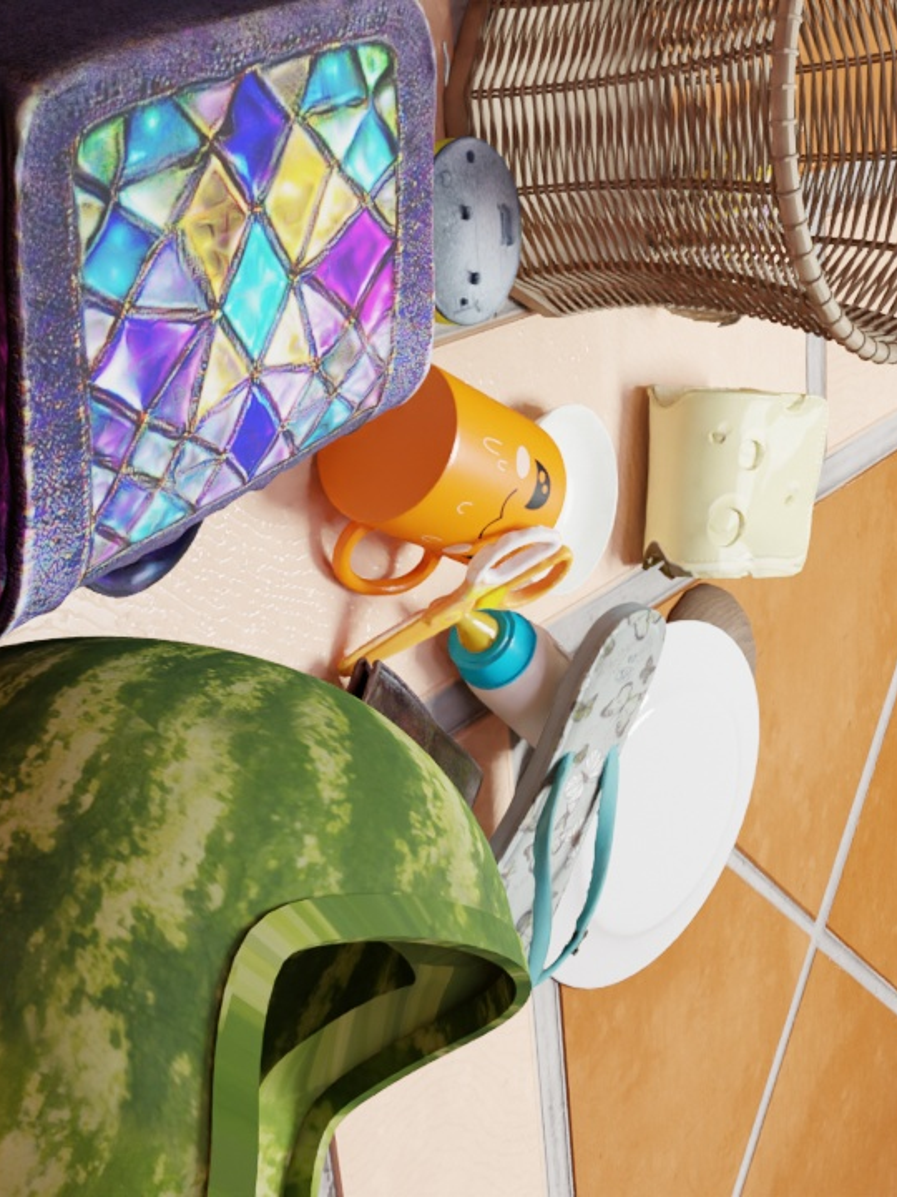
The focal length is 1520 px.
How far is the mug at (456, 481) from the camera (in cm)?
71.4
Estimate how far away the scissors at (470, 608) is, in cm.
72.2
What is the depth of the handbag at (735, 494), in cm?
93.8
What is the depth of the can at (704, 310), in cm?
89.3
